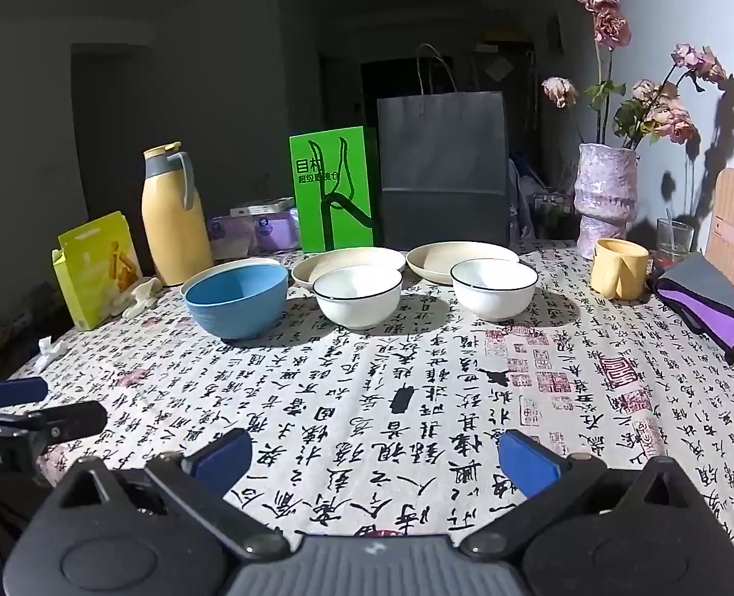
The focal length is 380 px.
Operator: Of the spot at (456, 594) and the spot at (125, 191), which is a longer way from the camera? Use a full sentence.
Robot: In terms of distance to the camera, between the spot at (456, 594) and the spot at (125, 191) the larger belongs to the spot at (125, 191).
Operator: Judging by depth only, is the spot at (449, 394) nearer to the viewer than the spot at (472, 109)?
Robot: yes
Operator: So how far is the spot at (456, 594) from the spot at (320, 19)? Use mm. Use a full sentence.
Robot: Between the spot at (456, 594) and the spot at (320, 19), the distance is 4308 millimetres.
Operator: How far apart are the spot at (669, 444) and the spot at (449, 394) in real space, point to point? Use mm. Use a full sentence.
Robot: A string stretched from the spot at (669, 444) to the spot at (449, 394) would measure 225 millimetres.
